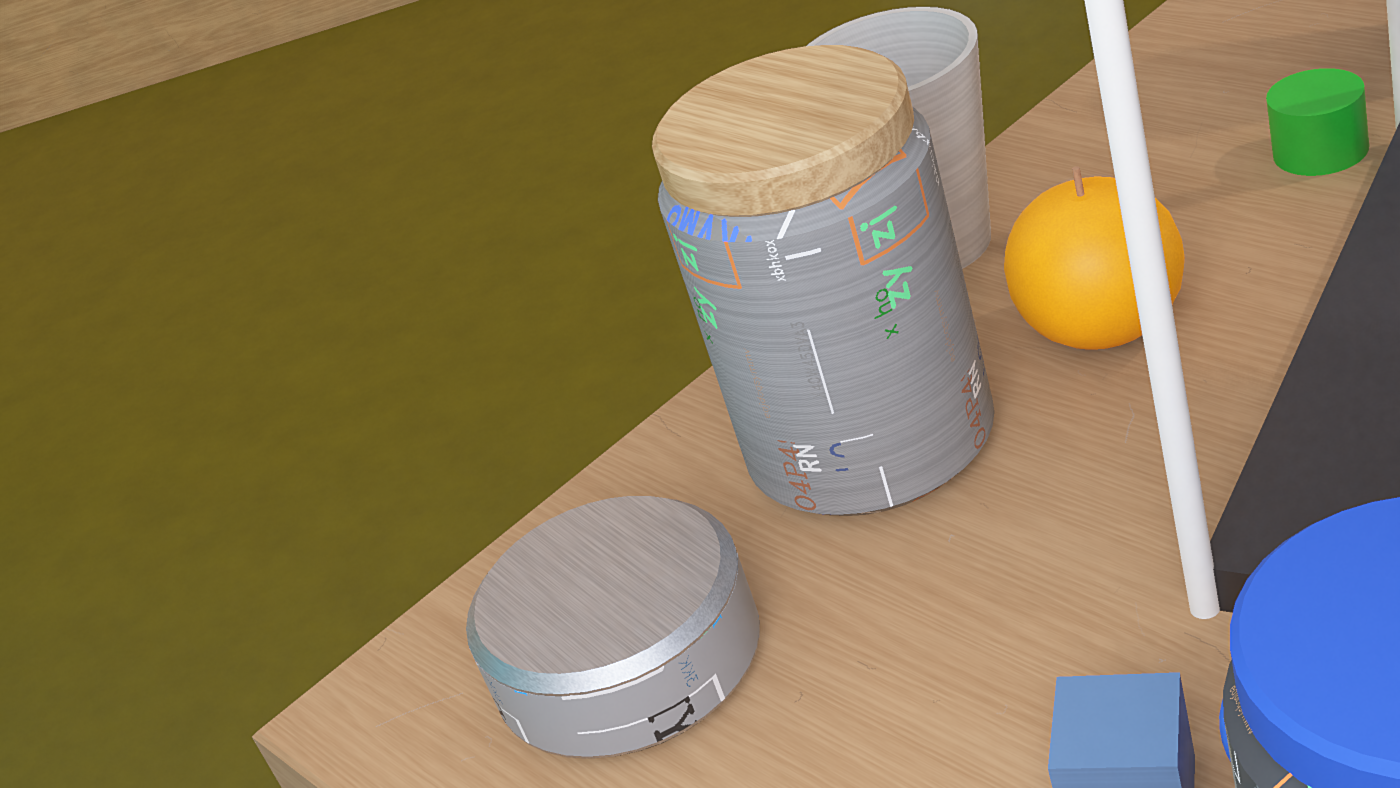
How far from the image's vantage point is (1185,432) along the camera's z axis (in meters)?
0.49

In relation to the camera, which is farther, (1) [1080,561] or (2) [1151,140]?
(2) [1151,140]

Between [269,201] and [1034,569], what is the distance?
2200mm

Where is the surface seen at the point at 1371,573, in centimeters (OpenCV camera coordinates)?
(13.0, 3.5, 36.4)

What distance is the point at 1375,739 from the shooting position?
33.2cm

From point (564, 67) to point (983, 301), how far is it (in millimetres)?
2097

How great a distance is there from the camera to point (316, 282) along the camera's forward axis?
239.2 centimetres

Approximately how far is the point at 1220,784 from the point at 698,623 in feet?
0.49

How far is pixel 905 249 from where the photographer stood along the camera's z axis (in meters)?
0.56

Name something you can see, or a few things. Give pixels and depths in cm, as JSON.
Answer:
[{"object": "can", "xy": [614, 626], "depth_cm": 54.3}, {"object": "cube", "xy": [1121, 732], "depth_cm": 46.5}]

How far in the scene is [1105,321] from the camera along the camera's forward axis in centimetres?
61.6

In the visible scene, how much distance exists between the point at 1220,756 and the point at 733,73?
0.827 ft

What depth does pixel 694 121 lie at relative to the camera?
1.872 feet

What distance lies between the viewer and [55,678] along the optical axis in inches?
73.54

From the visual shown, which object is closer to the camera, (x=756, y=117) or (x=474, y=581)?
(x=756, y=117)

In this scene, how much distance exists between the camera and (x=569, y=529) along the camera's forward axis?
58.6 cm

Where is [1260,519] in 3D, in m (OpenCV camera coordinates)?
(0.159, 0.036, 0.533)

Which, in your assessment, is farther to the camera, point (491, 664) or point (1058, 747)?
point (491, 664)
